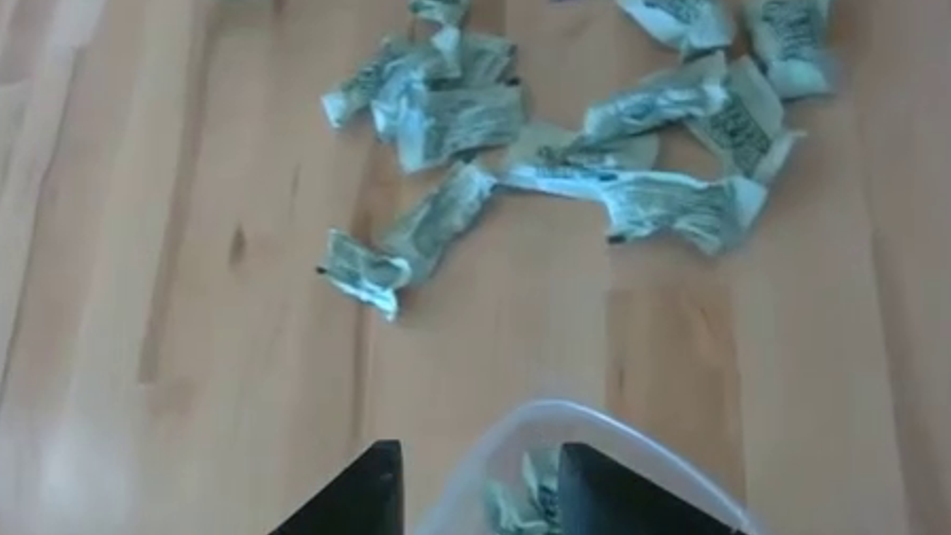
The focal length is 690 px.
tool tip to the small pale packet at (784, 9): 9.4 in
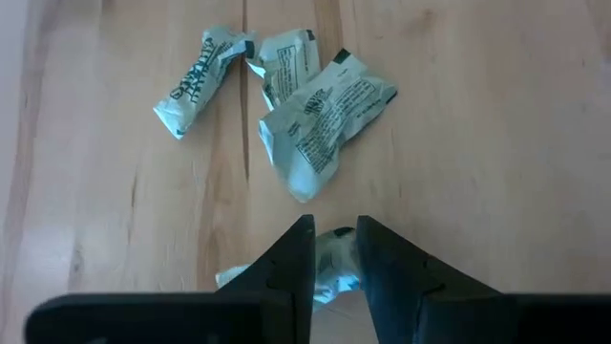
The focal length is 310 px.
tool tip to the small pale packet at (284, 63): 2.7 in
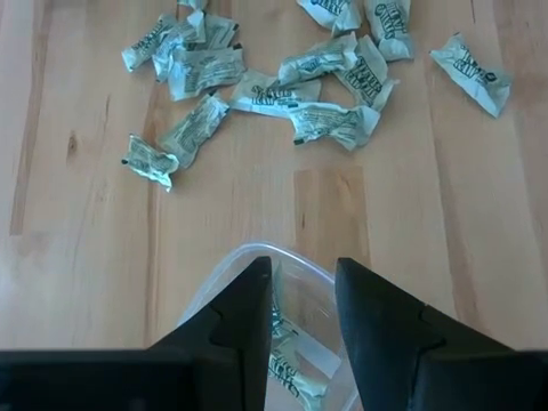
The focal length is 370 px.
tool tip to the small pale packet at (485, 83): 7.2 in
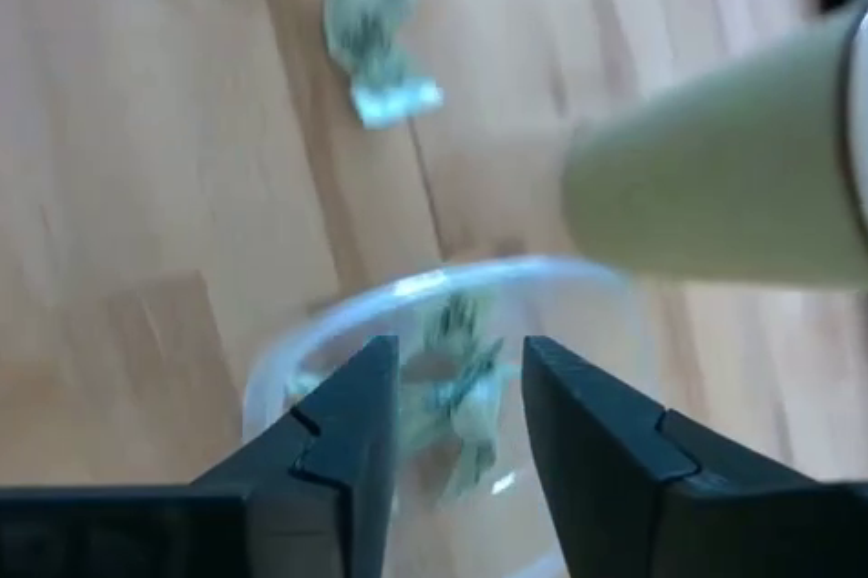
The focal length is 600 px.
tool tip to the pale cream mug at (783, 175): 5.2 in
